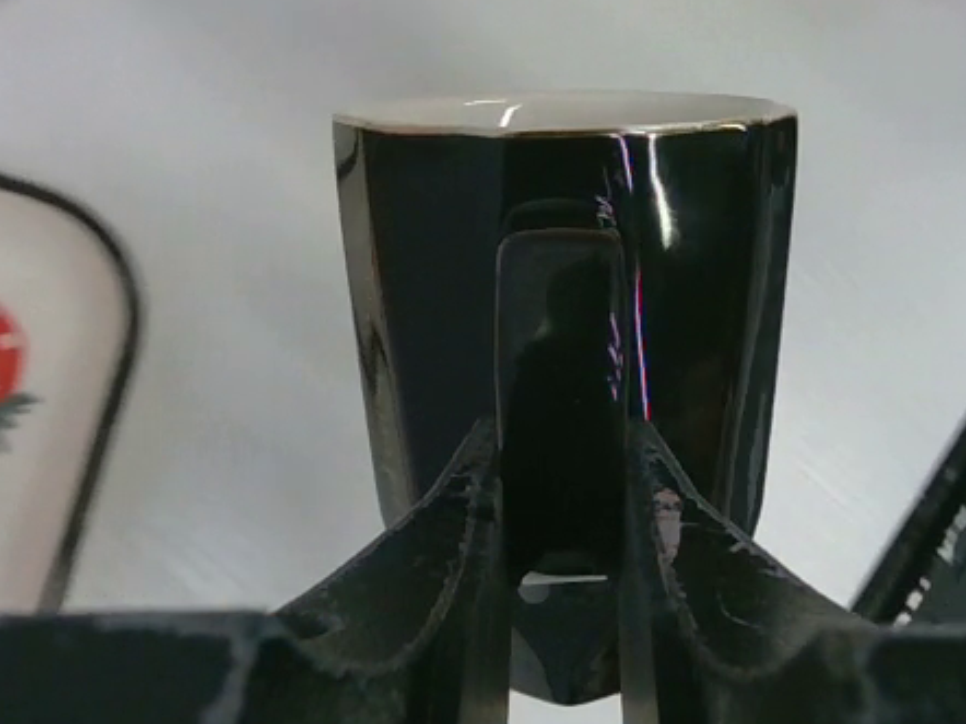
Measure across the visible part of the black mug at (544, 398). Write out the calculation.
True size ≈ 7.0 cm
Edges: (366, 398), (770, 398)
Size in pixels = 770 - 366 = 404 px
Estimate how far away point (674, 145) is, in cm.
14.2
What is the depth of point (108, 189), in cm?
31.5
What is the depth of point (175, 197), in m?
0.32
